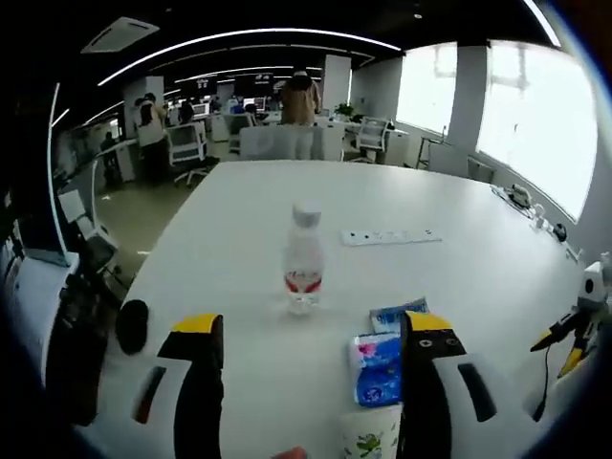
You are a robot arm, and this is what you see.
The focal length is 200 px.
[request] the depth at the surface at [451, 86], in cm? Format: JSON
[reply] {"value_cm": 205.3}
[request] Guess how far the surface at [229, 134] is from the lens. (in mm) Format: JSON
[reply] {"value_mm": 2532}
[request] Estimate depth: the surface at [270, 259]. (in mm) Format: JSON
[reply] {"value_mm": 381}
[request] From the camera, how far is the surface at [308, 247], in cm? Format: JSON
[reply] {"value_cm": 21.6}
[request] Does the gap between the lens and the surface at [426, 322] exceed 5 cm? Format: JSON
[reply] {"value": true}
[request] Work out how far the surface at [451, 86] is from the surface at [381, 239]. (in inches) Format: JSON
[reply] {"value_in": 137.4}
